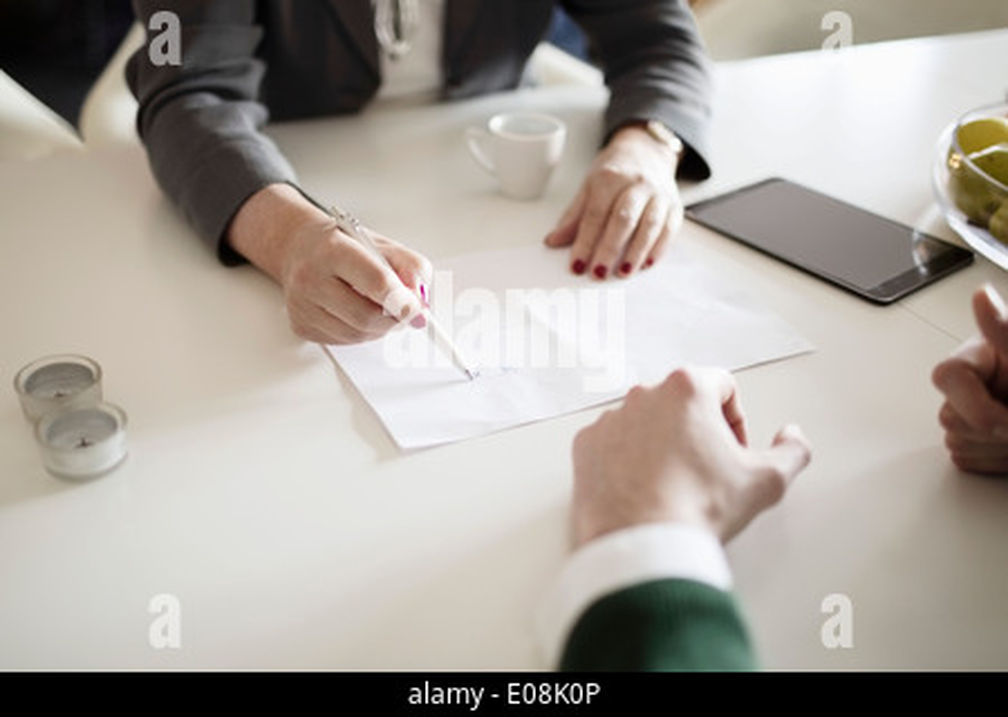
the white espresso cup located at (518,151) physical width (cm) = 6.5
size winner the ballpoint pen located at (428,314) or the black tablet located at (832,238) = black tablet
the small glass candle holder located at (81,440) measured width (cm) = 4.8
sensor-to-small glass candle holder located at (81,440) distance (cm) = 85.9
